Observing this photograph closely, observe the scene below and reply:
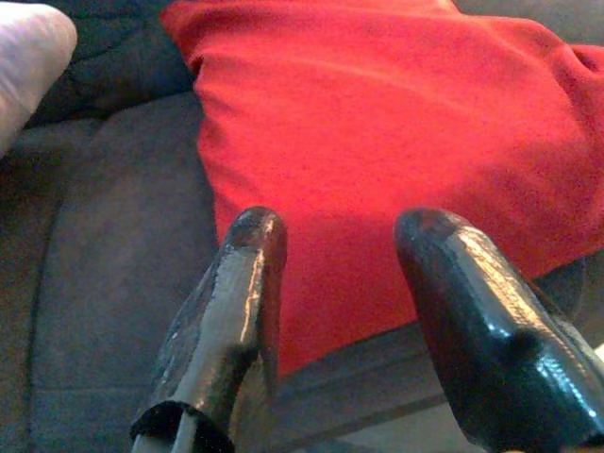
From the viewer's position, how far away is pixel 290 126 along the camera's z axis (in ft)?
0.959

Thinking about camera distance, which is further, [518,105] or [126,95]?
[126,95]

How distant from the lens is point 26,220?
408mm

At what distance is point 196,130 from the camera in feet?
1.505

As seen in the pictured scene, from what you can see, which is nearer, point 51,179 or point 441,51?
point 441,51

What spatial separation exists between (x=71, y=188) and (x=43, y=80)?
119 millimetres

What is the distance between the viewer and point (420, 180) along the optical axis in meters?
0.235

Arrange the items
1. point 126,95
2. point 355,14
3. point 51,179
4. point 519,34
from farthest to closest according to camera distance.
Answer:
point 126,95, point 51,179, point 355,14, point 519,34

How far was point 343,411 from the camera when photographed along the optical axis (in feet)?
1.202

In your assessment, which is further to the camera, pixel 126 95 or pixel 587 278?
pixel 126 95

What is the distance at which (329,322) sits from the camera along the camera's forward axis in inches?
9.59

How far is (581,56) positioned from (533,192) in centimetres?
14.5

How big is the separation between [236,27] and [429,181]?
34.6cm

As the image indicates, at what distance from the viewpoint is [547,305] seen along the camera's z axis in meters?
0.061

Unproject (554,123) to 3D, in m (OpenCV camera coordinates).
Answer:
(0.165, -0.063, 0.243)

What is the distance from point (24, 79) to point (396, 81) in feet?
1.129

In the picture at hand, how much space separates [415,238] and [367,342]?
0.813 feet

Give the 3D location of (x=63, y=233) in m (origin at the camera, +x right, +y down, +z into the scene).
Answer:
(-0.239, 0.013, 0.382)

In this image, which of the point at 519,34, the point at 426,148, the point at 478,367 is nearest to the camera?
the point at 478,367

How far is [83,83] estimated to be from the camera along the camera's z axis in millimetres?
622

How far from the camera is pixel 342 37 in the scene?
1.191 feet

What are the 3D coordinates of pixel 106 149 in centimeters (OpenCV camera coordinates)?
(-25.4, -9.3, 49.4)

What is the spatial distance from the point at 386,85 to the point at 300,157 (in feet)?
0.309
